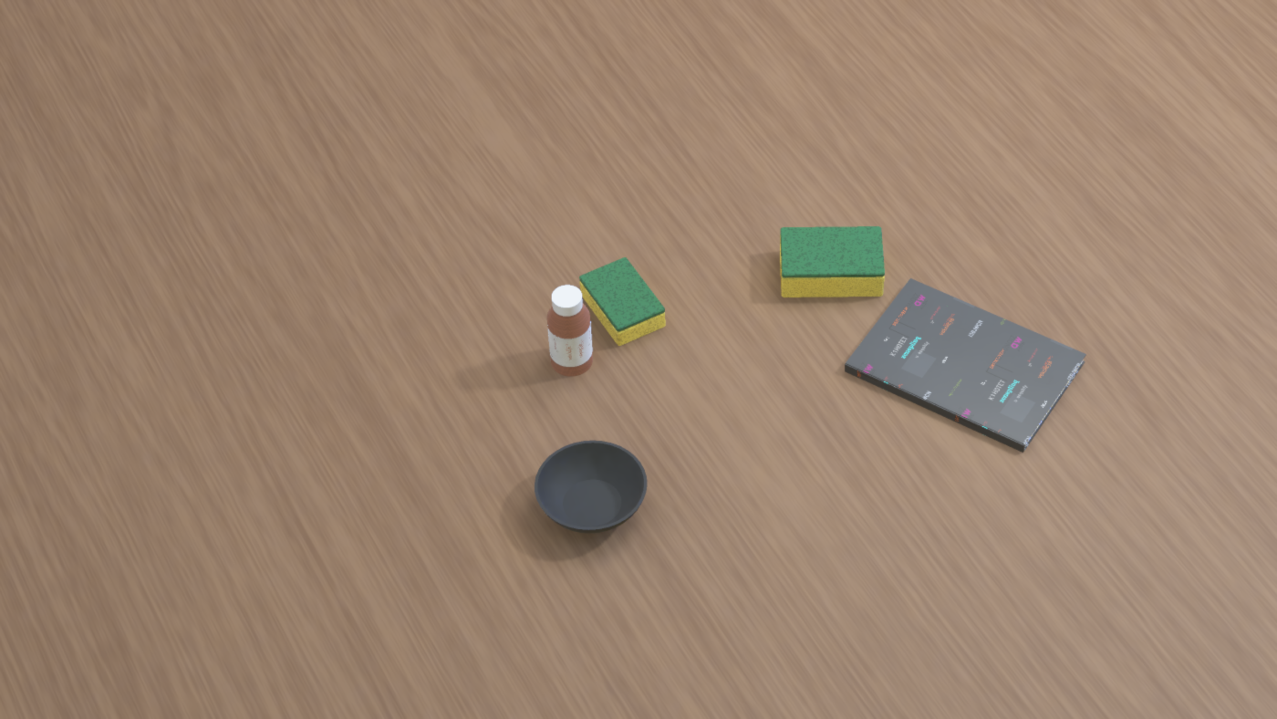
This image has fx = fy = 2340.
The book at (966, 364) lies at a distance from the sponge at (622, 301) of about one foot.
Along the camera's viewing axis, the bottle at (569, 332) is eight feet out.
From the viewpoint of this photo, the sponge at (622, 301) is eight feet away.
The camera depth at pixel (830, 270) is eight feet.
